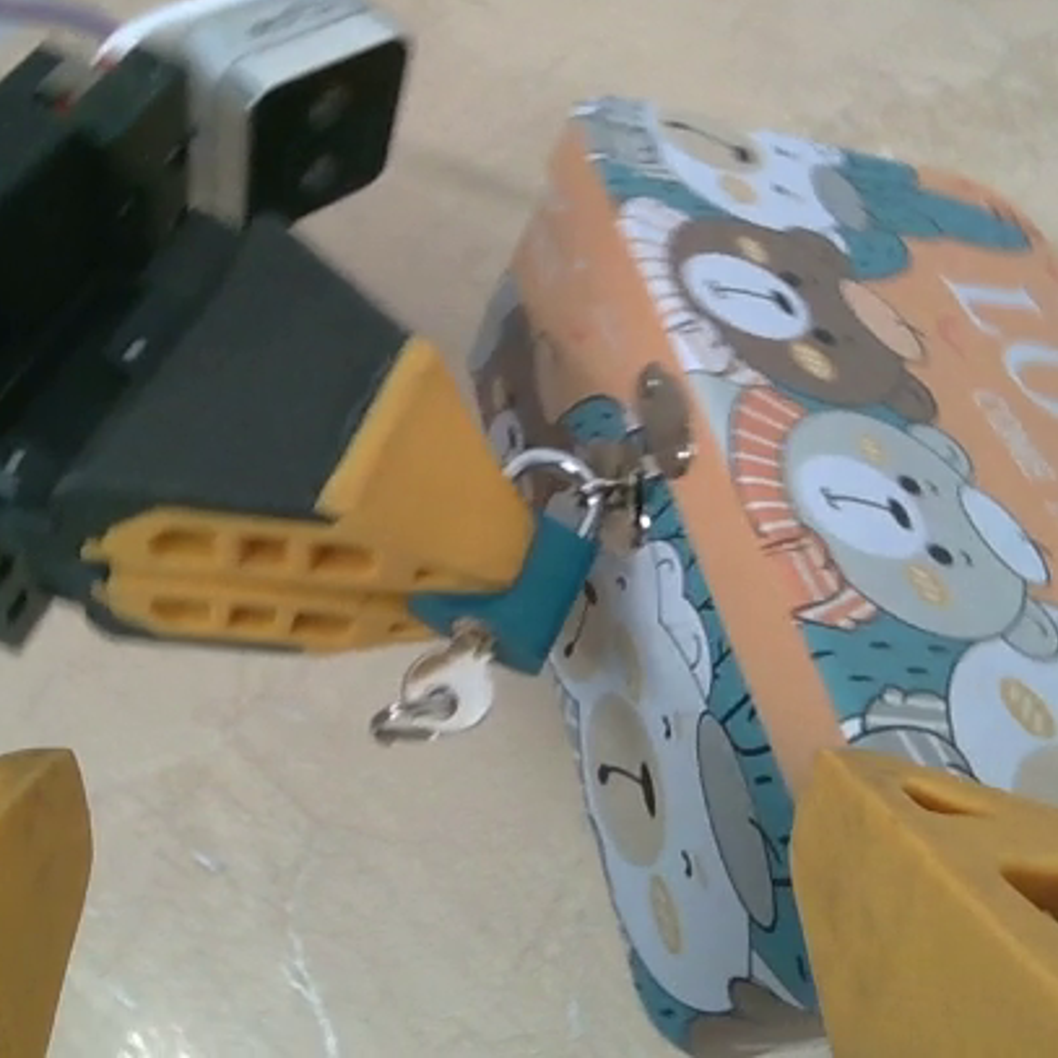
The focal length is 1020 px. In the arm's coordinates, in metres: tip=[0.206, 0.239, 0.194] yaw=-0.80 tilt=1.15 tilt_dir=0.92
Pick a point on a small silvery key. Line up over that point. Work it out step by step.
Small silvery key: at (440, 690)
Going straight down, the gripper lands at: (649, 990)
Gap right in the image ≈ -0.020 m
Gap up in the image ≈ 0.036 m
Image right, in the arm's axes = (cos(yaw), sin(yaw)) = (cos(-0.80), sin(-0.80)) = (0.697, -0.717)
Image up, in the arm's axes = (-sin(yaw), cos(yaw)) = (0.717, 0.697)
Move = gap right × image right + gap up × image up = -0.020 × (0.697, -0.717) + 0.036 × (0.717, 0.697) = (0.012, 0.039) m
Goal = tip + move = (0.206, 0.239) + (0.012, 0.039) = (0.218, 0.278) m
Distance to move = √(0.012² + 0.039²) = 0.041 m
Lined up before the move (within 0.02 m)? 0.041 ≥ 0.02, so no
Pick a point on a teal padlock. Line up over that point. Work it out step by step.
Teal padlock: at (536, 588)
Going straight down, the gripper lands at: (649, 990)
Gap right in the image ≈ -0.004 m
Gap up in the image ≈ 0.052 m
Image right, in the arm's axes = (cos(yaw), sin(yaw)) = (cos(-0.80), sin(-0.80)) = (0.697, -0.717)
Image up, in the arm's axes = (-sin(yaw), cos(yaw)) = (0.717, 0.697)
Move = gap right × image right + gap up × image up = -0.004 × (0.697, -0.717) + 0.052 × (0.717, 0.697) = (0.034, 0.039) m
Goal = tip + move = (0.206, 0.239) + (0.034, 0.039) = (0.240, 0.278) m
Distance to move = √(0.034² + 0.039²) = 0.052 m
Lined up before the move (within 0.02 m)? 0.052 ≥ 0.02, so no
